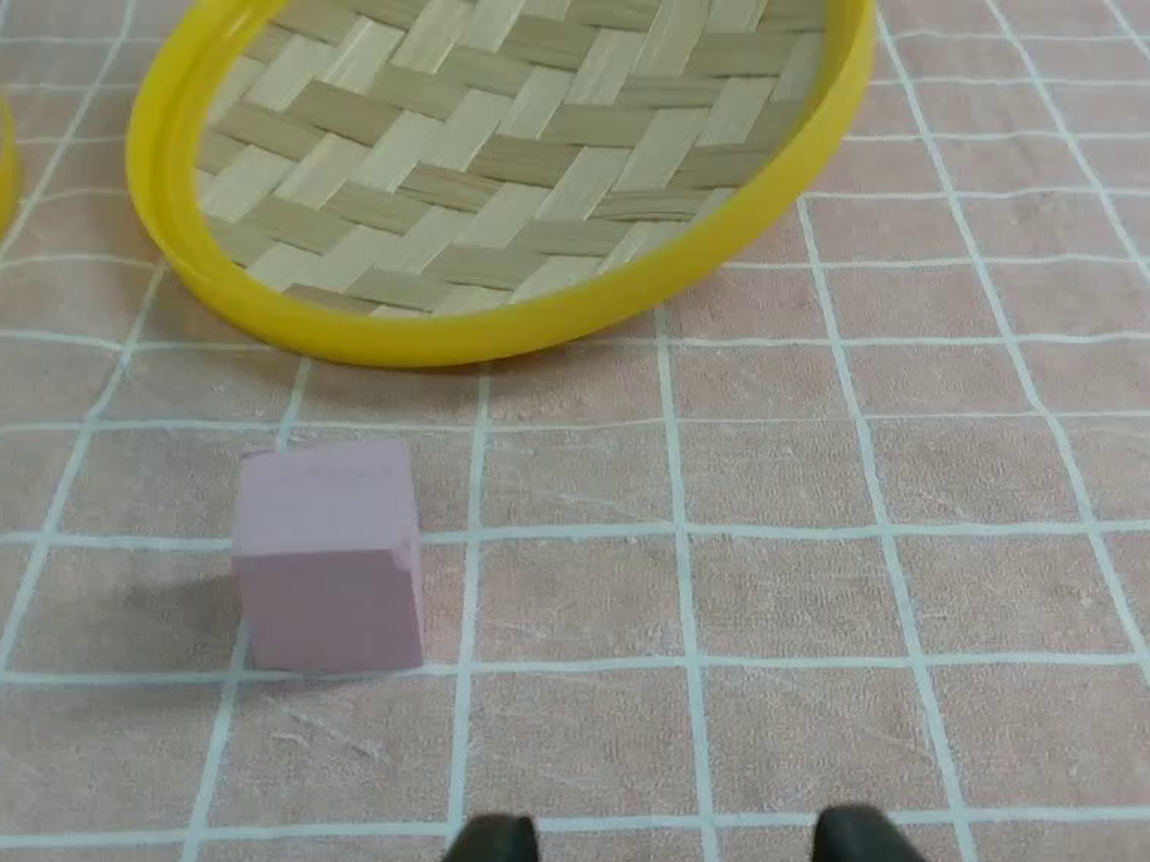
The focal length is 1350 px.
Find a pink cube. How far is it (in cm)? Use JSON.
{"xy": [327, 542], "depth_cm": 26.2}
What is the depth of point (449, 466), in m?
0.333
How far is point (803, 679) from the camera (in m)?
0.285
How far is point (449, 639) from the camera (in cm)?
29.2
